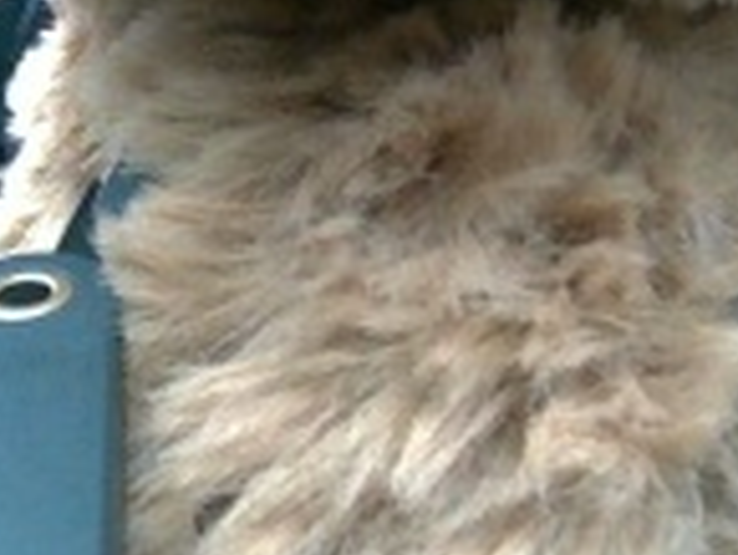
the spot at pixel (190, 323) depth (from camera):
75 mm
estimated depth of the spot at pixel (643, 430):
71 mm
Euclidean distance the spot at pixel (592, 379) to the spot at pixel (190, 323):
27 mm
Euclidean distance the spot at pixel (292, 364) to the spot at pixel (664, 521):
26 mm
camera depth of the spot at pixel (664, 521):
72 mm
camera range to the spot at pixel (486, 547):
70 mm
